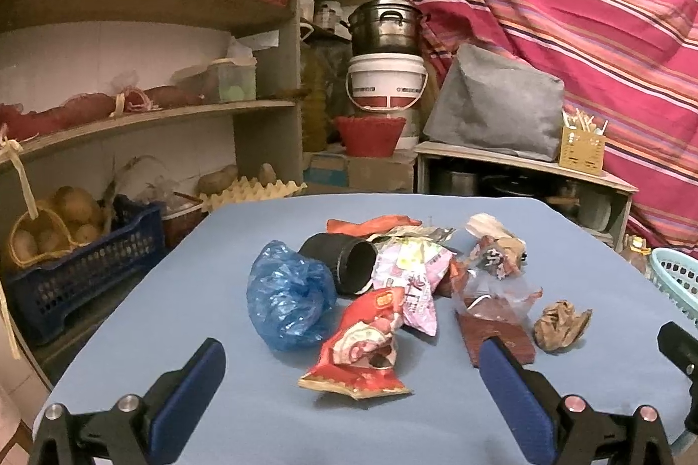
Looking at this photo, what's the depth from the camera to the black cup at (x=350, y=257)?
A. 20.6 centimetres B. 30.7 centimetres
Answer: B
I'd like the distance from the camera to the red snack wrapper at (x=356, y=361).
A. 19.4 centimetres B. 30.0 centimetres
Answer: A
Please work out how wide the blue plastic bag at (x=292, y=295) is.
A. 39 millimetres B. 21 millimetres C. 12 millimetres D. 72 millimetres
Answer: D
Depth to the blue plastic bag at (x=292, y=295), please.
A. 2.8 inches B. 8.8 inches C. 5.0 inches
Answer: B
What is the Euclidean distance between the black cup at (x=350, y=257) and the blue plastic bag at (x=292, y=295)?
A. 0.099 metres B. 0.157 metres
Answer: A
